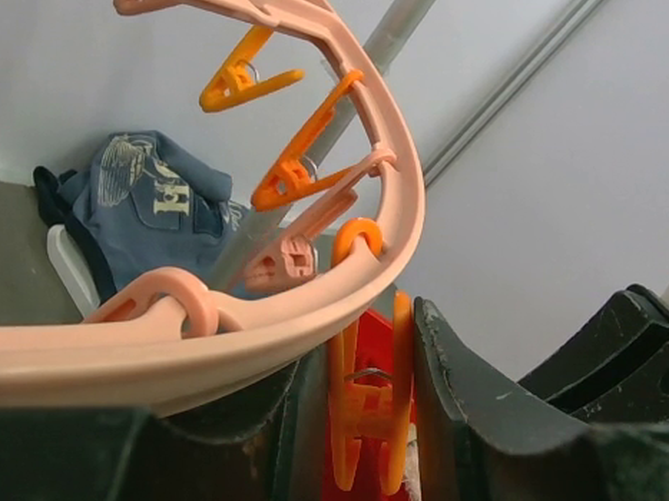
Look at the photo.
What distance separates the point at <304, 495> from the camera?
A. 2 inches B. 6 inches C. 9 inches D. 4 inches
D
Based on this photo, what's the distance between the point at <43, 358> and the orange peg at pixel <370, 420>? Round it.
3 inches
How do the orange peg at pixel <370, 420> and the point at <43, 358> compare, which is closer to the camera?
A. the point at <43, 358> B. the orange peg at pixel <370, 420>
A
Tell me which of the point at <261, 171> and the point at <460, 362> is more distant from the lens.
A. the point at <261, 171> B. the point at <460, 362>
A
